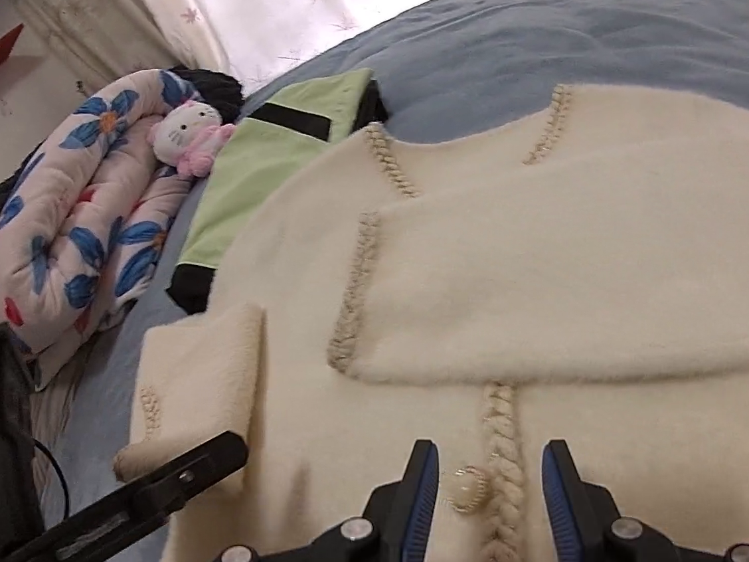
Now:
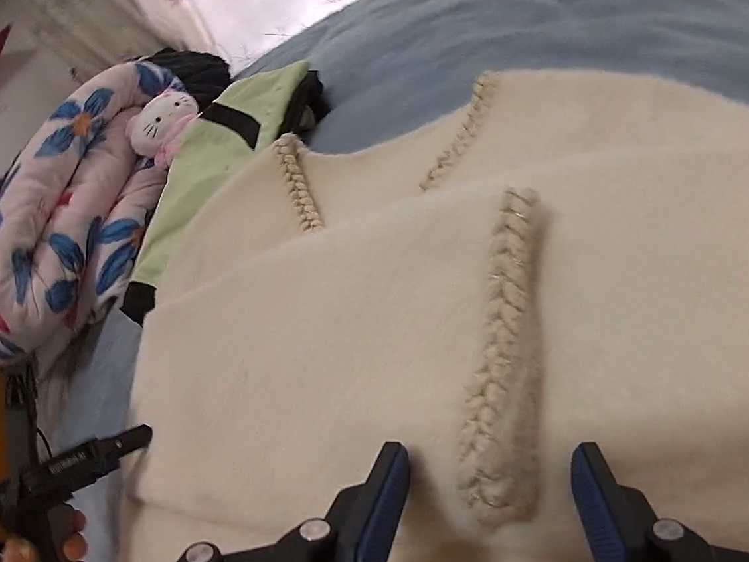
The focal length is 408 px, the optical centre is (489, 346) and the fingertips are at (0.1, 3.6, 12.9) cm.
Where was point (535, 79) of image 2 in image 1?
[602, 91]
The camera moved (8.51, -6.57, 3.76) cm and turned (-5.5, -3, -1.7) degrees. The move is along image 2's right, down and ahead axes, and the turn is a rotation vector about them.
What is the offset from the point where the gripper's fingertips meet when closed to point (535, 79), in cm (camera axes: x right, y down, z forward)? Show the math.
Match in image 1: (602, 91)
Lens distortion: too large to triangulate
Depth by eye ≈ 22.1 cm
Right of the camera ≈ 3.0 cm
Down from the camera ≈ -17.2 cm
Offset = (right, down, depth) - fingertips = (3.0, -17.2, 22.1) - (0.1, 3.6, 12.9) = (2.9, -20.8, 9.2) cm
If I closed now, would that point be between the fingertips? no
